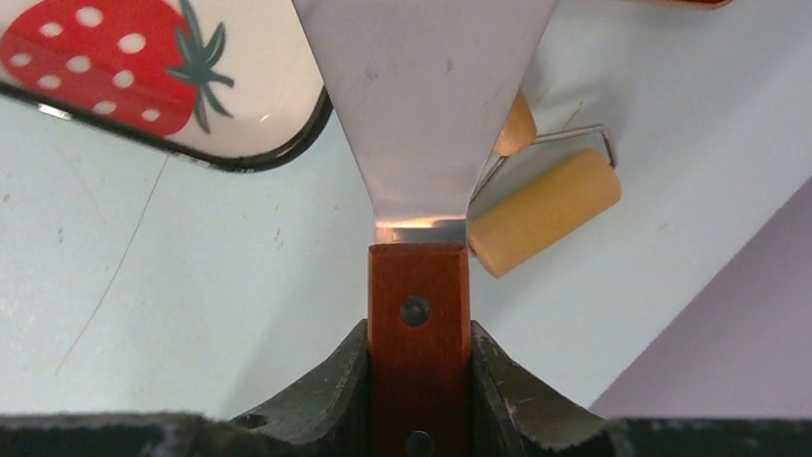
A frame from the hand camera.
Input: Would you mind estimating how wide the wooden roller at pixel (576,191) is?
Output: 38 millimeters
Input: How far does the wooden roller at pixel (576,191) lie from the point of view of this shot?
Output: 294 millimeters
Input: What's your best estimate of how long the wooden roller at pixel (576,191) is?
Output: 97 millimeters
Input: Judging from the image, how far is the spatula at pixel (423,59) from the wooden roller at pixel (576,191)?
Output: 220 millimeters
